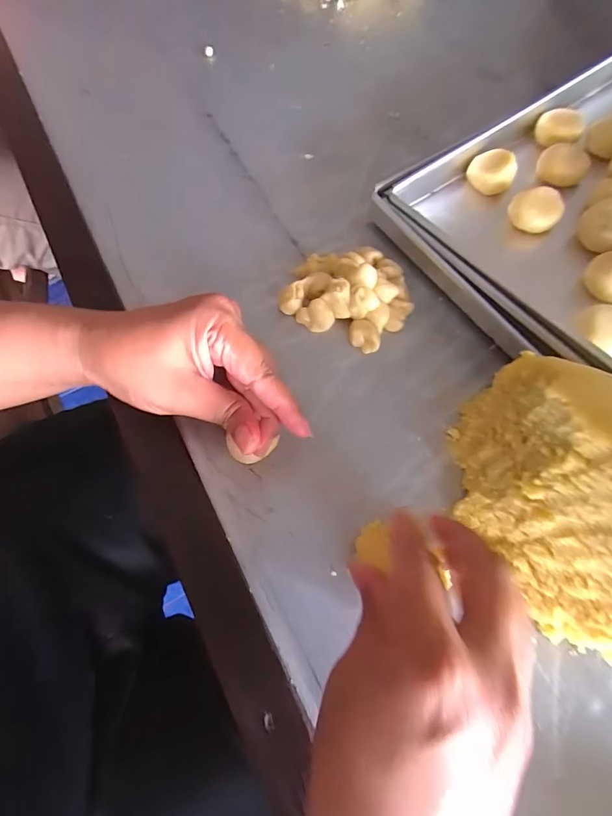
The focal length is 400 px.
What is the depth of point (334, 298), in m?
0.308
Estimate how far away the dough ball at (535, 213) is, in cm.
33.7
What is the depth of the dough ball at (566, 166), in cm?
35.7
